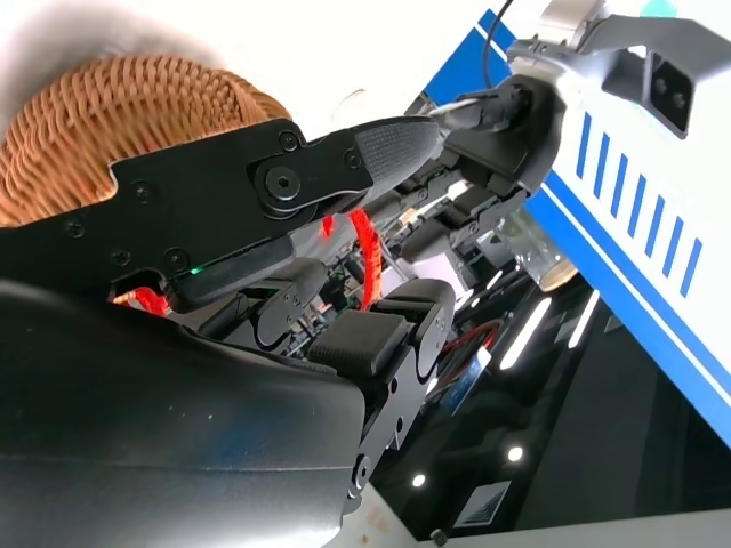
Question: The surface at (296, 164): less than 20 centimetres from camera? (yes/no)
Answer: Yes.

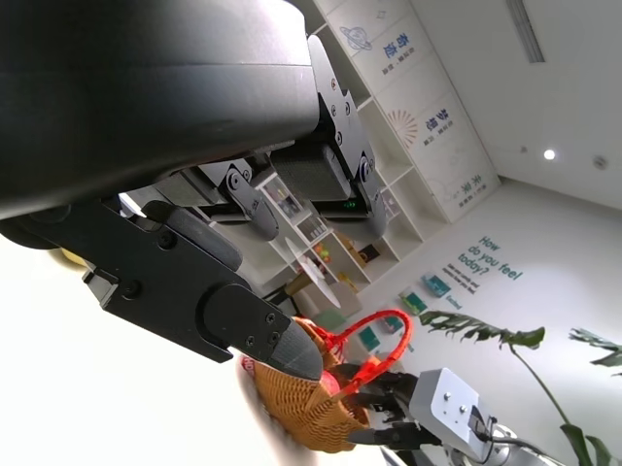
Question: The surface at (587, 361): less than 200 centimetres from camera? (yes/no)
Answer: No.

